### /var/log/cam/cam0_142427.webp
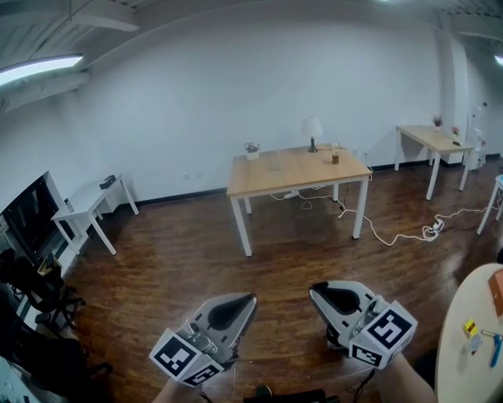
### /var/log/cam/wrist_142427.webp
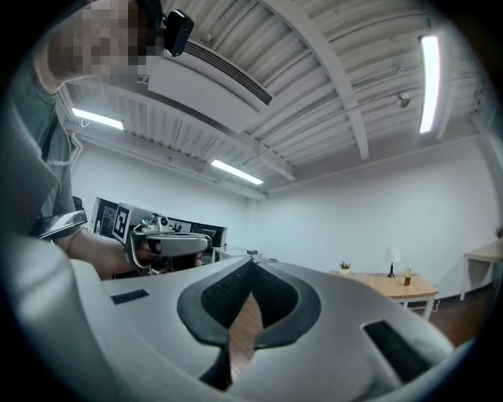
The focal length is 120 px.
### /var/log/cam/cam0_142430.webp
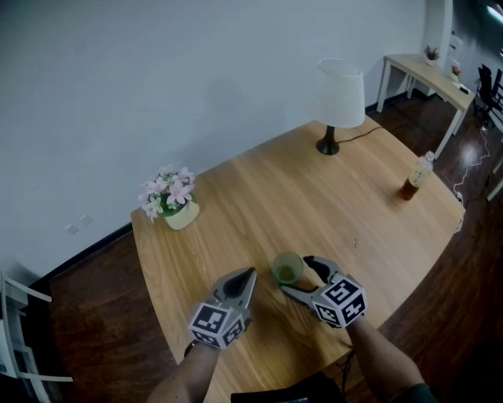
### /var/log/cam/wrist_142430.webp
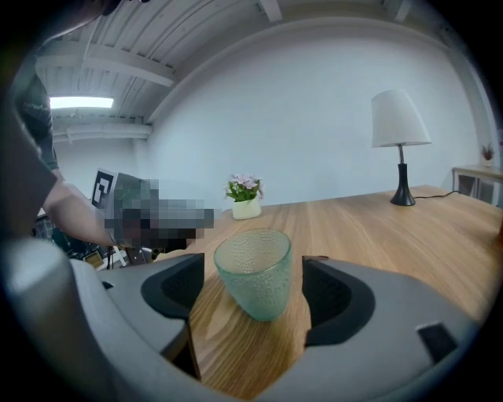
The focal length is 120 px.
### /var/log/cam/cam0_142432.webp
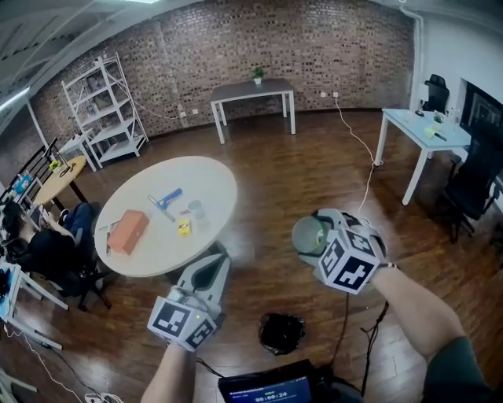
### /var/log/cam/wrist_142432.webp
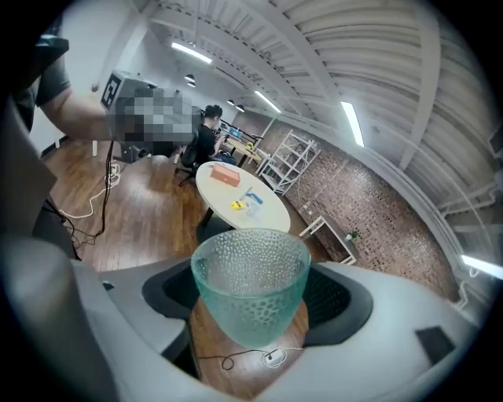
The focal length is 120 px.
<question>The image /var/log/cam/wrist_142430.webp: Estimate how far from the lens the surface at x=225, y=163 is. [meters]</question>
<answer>1.29 m</answer>
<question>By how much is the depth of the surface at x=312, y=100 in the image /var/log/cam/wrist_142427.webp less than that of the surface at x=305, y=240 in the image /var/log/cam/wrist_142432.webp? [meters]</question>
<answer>1.46 m</answer>
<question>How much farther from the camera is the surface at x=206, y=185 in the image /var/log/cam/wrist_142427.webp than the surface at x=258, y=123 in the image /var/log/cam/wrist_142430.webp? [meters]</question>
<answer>2.13 m</answer>
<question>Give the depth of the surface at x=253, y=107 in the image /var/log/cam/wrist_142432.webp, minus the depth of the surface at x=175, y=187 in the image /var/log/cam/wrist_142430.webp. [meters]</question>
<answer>3.40 m</answer>
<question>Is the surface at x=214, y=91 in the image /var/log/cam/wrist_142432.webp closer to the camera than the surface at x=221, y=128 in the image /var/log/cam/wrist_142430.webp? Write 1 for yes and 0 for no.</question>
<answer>0</answer>
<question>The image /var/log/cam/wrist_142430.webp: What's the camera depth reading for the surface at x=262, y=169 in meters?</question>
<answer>1.14 m</answer>
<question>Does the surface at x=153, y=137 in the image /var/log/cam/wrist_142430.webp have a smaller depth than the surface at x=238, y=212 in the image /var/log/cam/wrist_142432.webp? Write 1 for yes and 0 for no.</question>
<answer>0</answer>
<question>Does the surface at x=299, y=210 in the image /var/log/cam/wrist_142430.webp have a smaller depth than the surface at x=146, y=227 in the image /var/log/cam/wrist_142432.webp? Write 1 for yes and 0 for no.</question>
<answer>1</answer>
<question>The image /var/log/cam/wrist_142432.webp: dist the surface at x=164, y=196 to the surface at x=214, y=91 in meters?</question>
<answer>5.20 m</answer>
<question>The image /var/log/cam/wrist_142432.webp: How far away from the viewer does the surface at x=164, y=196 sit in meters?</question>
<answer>1.36 m</answer>
